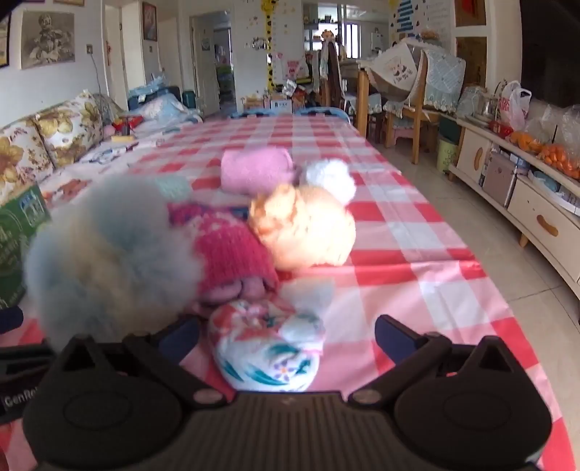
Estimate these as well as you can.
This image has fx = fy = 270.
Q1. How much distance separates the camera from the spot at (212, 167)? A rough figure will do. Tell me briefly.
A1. I'd say 0.49 m.

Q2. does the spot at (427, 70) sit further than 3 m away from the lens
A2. no

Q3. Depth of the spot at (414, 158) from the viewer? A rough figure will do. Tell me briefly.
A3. Around 1.79 m.

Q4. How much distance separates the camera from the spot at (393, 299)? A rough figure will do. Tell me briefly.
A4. The depth is 0.21 m.

